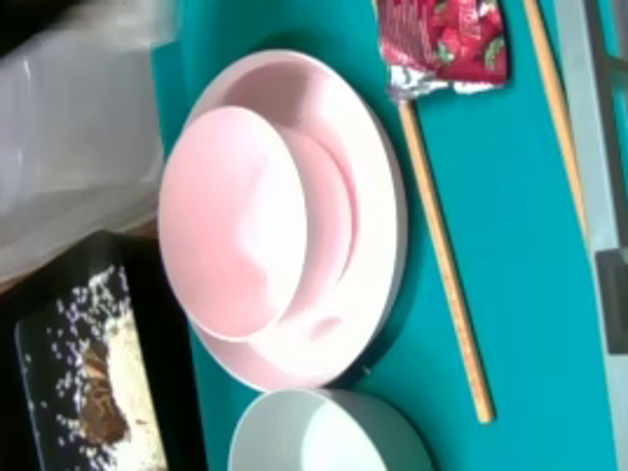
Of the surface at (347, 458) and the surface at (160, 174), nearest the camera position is the surface at (347, 458).
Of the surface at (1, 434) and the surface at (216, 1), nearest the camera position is the surface at (216, 1).
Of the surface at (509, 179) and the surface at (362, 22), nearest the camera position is the surface at (509, 179).
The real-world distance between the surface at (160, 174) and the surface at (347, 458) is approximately 21.9 cm.
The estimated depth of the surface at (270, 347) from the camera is 43.7 cm.
